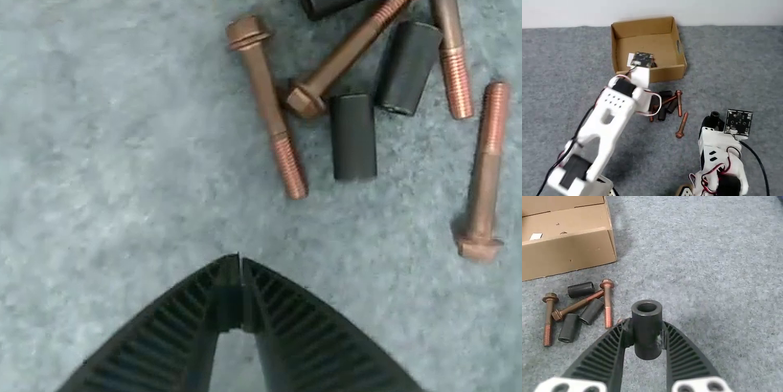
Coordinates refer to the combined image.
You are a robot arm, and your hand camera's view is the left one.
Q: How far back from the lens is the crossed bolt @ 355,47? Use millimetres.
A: 188 mm.
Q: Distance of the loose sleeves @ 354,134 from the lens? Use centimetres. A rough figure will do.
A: 19 cm.
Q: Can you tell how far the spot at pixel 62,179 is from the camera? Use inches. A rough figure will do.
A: 8 in.
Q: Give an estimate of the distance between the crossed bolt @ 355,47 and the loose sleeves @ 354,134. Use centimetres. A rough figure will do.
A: 3 cm.
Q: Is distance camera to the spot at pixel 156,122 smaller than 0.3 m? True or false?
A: True.
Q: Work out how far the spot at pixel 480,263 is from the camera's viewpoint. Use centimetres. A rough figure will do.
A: 22 cm.
